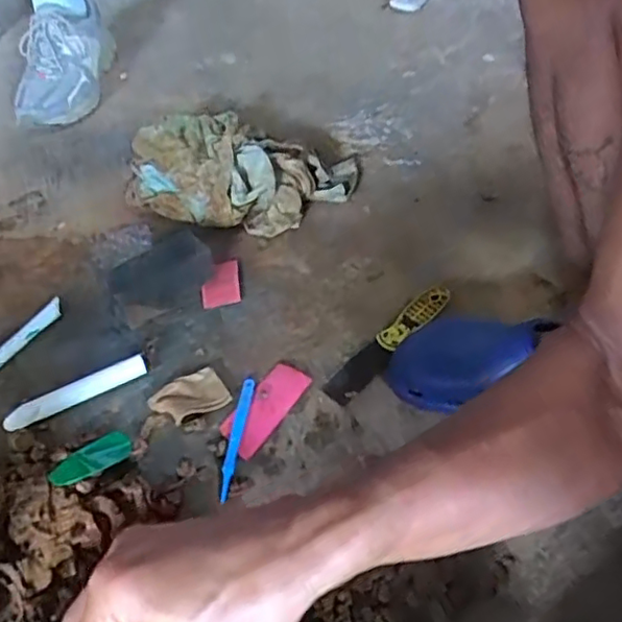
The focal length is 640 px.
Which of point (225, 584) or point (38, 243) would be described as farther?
point (38, 243)

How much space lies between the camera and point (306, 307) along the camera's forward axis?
29.67 inches

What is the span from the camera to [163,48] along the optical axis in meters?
1.19

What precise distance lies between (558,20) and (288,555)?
13.24 inches

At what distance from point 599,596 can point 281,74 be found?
888mm

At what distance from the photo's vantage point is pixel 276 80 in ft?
3.53

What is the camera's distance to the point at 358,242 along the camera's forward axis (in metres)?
0.82

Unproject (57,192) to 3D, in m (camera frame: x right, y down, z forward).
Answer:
(-0.354, -0.166, 0.899)

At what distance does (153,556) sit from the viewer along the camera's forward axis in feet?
0.94

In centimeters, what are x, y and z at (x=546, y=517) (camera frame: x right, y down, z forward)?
(13.0, 11.4, 35.4)

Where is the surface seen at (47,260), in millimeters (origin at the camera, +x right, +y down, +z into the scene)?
(-331, -64, 807)

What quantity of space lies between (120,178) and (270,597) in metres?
0.76

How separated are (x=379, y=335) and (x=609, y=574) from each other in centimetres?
31.1

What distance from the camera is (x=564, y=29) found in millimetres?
381

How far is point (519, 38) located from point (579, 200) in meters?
0.80

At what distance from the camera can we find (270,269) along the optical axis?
0.79 metres

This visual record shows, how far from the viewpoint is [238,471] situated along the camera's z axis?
0.61m

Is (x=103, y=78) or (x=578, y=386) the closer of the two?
(x=578, y=386)

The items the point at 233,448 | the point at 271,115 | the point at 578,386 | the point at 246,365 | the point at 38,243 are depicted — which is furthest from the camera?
the point at 271,115

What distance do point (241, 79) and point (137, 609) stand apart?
0.94 m

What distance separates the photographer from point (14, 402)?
2.179 ft

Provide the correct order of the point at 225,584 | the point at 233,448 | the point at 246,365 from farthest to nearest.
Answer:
the point at 246,365 → the point at 233,448 → the point at 225,584

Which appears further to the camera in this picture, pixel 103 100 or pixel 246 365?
pixel 103 100
